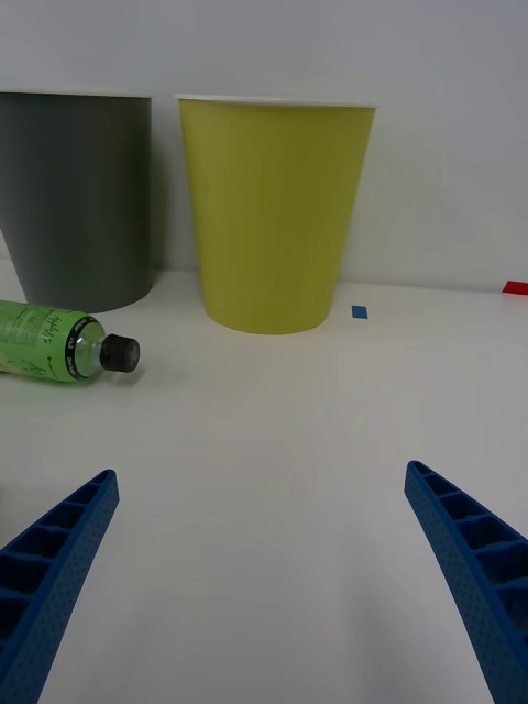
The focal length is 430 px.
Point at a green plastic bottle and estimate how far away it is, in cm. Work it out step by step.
Location: (50, 344)
Endpoints: (62, 383), (72, 310)
Apparent span = √((72 - 62)² + (383 - 310)²) = 74 px
Physical span ≈ 6.4 cm
Depth = focal length × physical span / apparent span = 430 × 6.4 / 74 = 37.2 cm
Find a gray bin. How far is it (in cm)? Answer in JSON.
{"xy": [74, 198], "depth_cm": 43.5}
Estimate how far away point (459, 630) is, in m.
0.218
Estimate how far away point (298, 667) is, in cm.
20.1
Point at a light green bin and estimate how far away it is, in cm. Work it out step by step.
Location: (275, 210)
Endpoints: (260, 333), (276, 101)
Apparent span = √((276 - 260)² + (333 - 101)²) = 233 px
Physical span ≈ 22.6 cm
Depth = focal length × physical span / apparent span = 430 × 22.6 / 233 = 41.7 cm
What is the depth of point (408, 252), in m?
0.607
